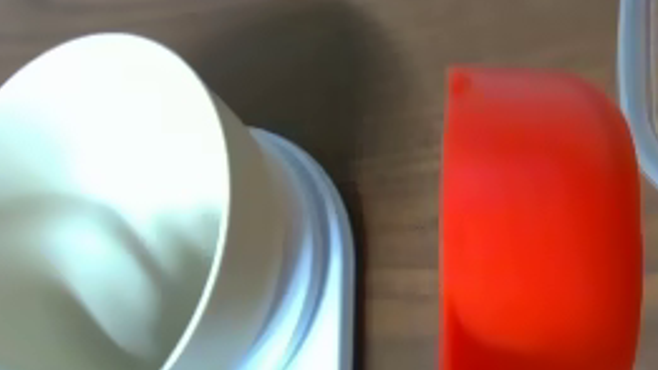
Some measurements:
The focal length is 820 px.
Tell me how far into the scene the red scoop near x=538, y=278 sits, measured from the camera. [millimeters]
I'd estimate 90 millimeters.
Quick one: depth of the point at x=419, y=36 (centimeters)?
Depth: 40.0 centimeters.
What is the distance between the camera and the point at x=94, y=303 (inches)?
Approximately 15.9 inches.
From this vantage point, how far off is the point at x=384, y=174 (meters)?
I'd say 0.387 meters.
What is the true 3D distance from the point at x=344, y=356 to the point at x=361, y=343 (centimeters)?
Around 1.9 centimeters, point to point.
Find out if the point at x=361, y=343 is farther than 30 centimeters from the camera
Yes.
